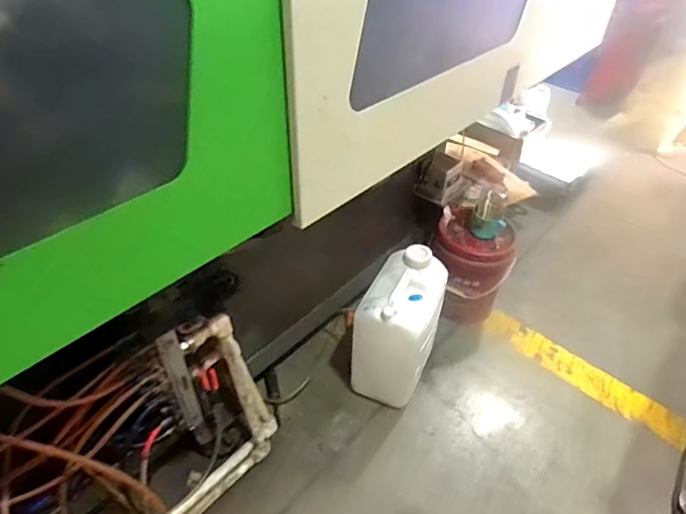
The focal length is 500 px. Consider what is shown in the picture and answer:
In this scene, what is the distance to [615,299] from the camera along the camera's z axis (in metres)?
1.974

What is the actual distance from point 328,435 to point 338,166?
3.079 feet

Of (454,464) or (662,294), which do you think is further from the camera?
(662,294)

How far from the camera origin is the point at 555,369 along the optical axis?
1.735 meters

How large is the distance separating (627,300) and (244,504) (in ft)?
5.350

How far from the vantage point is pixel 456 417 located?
161.9 centimetres

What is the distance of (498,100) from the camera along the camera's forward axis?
1.434 metres

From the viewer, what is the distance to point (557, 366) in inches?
68.76

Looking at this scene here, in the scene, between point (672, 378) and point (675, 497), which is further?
point (672, 378)

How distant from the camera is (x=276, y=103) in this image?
2.769 ft

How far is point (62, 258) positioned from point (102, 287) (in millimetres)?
78

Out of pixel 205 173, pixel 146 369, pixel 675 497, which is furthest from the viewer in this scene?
pixel 675 497

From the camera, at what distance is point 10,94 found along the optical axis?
808mm

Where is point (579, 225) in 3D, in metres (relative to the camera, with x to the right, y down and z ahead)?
(1.138, -0.150, 2.301)

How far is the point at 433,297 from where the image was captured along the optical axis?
4.971 feet

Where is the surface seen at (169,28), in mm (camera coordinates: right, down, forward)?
(-316, -418, 941)

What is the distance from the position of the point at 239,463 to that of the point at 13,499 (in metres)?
0.543

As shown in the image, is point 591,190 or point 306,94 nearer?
point 306,94

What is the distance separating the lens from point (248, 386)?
4.503ft

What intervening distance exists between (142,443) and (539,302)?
1.516 m

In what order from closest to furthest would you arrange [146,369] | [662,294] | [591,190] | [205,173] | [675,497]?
[205,173] → [146,369] → [675,497] → [662,294] → [591,190]

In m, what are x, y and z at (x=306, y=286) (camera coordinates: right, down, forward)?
(-0.129, 0.106, 1.801)

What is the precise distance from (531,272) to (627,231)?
613 millimetres
